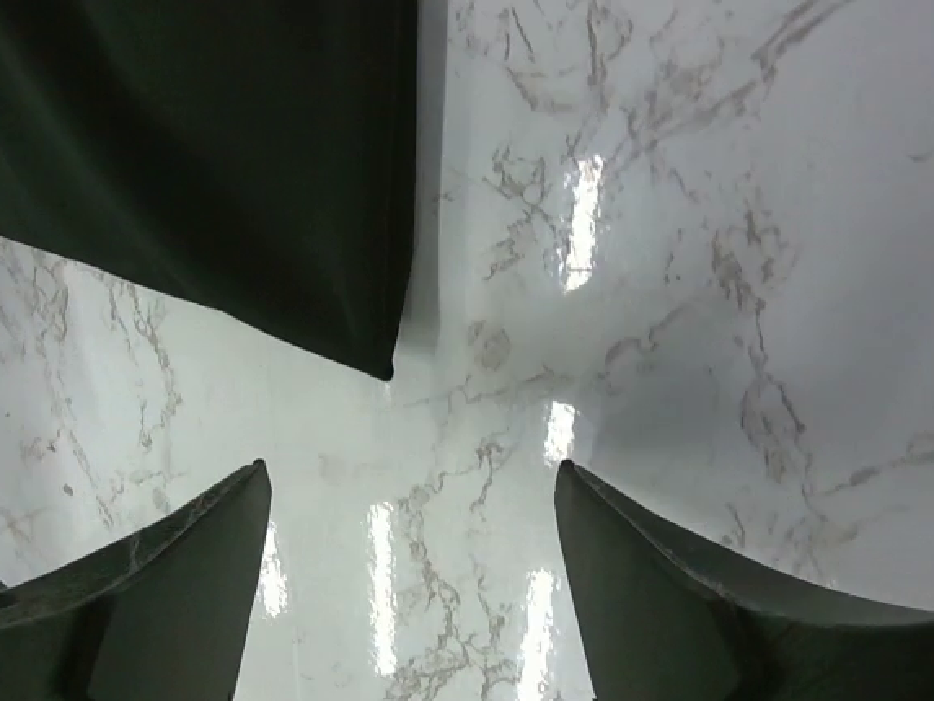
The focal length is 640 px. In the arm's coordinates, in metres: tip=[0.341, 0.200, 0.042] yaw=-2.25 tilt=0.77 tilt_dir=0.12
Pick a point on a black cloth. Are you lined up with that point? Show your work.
Black cloth: at (211, 150)
Spot straight below the gripper: (477, 435)
Error right in the image ≈ -0.074 m
Error up in the image ≈ 0.073 m
Image right, in the arm's axes = (cos(yaw), sin(yaw)) = (cos(-2.25), sin(-2.25)) = (-0.628, -0.778)
Image up, in the arm's axes = (-sin(yaw), cos(yaw)) = (0.778, -0.628)
Move = error right × image right + error up × image up = -0.074 × (-0.628, -0.778) + 0.073 × (0.778, -0.628) = (0.103, 0.012) m
Goal = tip + move = (0.341, 0.200) + (0.103, 0.012) = (0.444, 0.212) m
Distance to move = √(0.103² + 0.012²) = 0.104 m
Lined up (within 0.02 m)? 0.104 ≥ 0.02, so no
